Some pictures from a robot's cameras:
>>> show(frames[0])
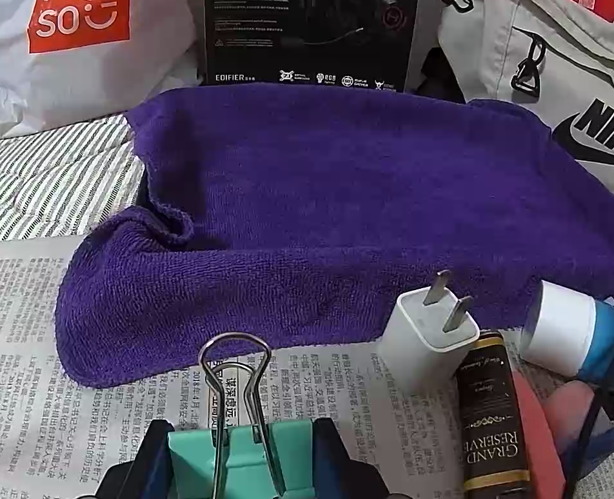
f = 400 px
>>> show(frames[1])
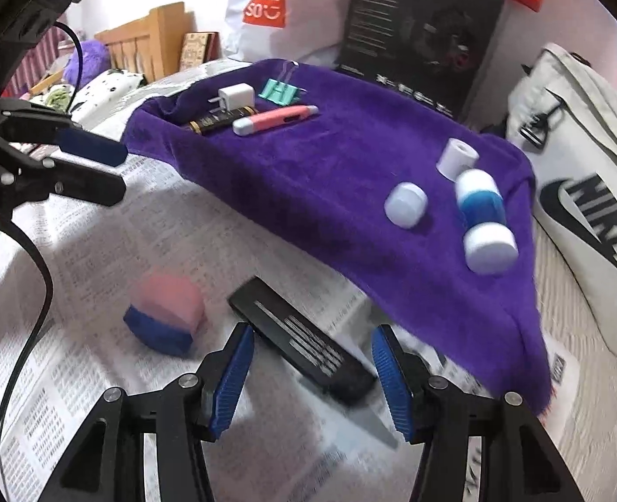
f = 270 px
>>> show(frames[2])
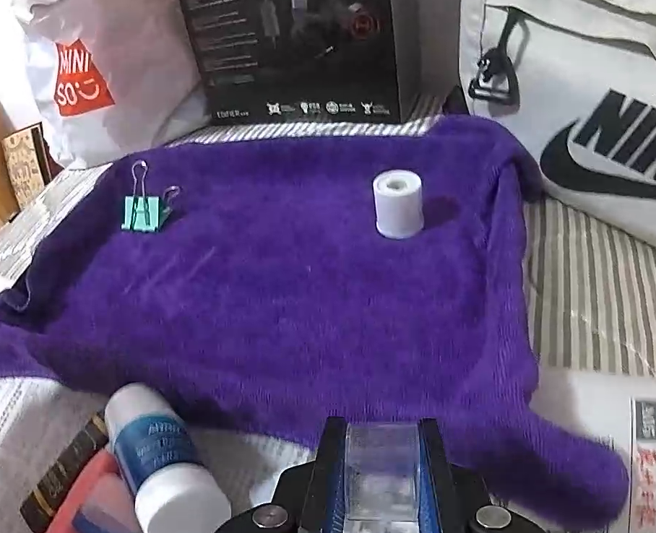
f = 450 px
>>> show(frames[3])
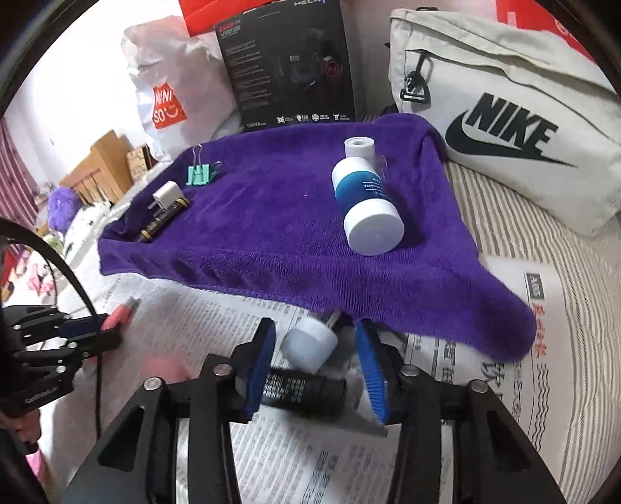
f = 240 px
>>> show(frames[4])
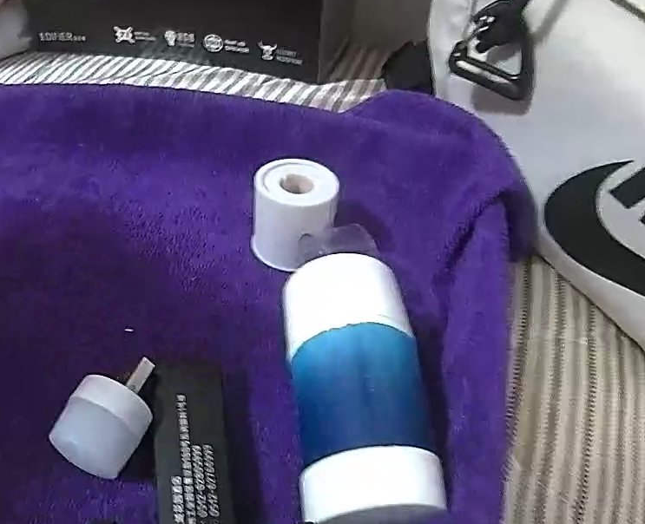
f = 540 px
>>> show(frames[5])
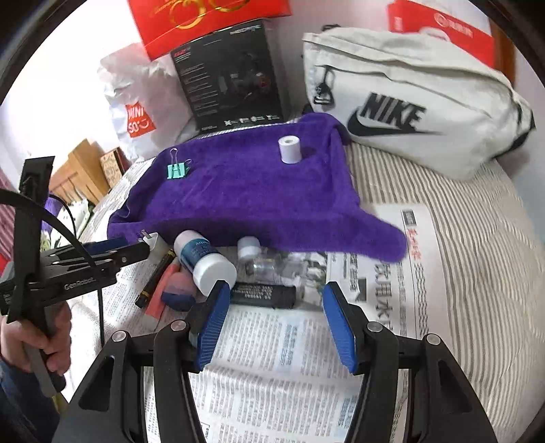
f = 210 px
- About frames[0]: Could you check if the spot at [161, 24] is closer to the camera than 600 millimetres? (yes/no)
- yes
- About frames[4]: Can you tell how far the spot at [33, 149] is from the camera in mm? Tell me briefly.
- I'd estimate 233 millimetres.
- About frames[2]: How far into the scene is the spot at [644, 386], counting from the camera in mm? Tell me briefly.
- Around 161 millimetres.
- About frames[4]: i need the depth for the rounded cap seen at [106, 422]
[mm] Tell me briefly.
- The depth is 126 millimetres.
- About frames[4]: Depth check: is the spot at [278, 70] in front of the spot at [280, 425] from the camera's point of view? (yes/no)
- no
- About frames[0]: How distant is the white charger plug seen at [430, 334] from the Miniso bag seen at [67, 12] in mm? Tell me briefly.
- Looks like 330 millimetres.
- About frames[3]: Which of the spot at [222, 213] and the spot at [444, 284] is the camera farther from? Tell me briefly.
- Farther: the spot at [222, 213]
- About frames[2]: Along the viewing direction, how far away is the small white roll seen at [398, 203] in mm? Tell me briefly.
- Roughly 256 millimetres.
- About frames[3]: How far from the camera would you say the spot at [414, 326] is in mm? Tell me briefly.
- Roughly 116 millimetres from the viewpoint.
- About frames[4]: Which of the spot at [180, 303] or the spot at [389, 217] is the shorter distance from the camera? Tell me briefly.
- The spot at [180, 303] is nearer.
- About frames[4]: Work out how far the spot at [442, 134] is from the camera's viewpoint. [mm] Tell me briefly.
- 210 millimetres or so.
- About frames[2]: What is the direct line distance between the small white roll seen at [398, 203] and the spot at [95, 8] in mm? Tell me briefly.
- I'd say 339 millimetres.
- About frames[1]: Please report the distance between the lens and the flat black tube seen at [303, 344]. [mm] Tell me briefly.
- Close to 115 millimetres.
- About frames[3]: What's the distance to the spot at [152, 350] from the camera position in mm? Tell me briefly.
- About 136 millimetres from the camera.
